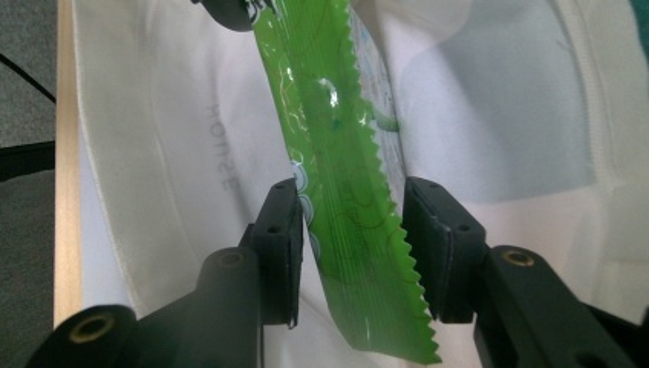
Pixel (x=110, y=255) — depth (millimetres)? 188 mm.
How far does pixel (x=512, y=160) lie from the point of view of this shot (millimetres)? 154 mm.
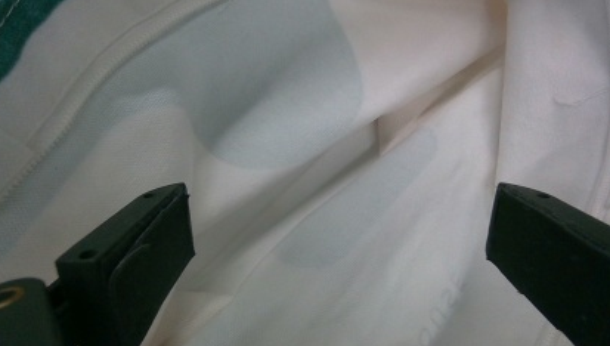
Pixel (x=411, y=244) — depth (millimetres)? 157 mm.
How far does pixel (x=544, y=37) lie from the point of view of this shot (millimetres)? 172 mm.
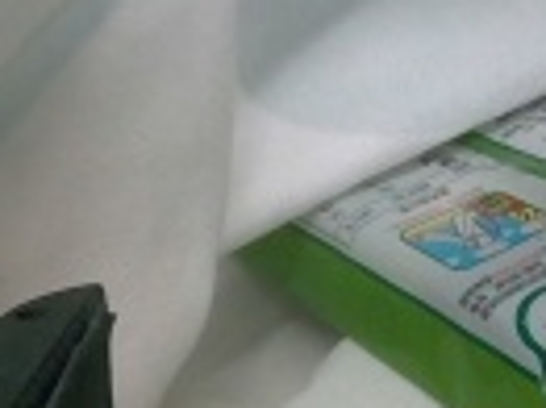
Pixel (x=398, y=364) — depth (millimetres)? 182 mm.
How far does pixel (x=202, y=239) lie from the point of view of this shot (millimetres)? 169 mm.
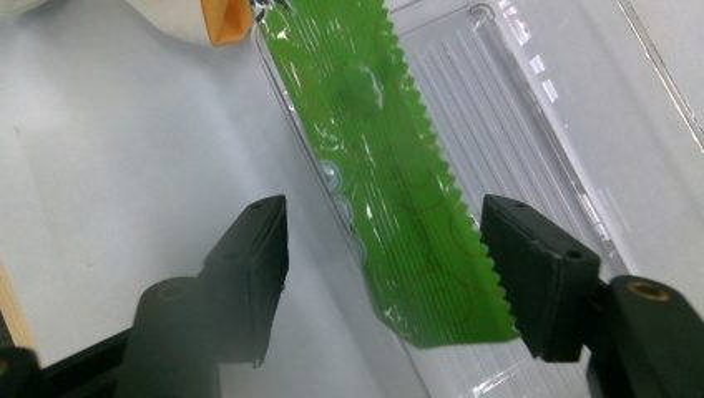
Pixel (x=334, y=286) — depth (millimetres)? 214 mm.
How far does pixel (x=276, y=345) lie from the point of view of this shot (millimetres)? 210 mm.
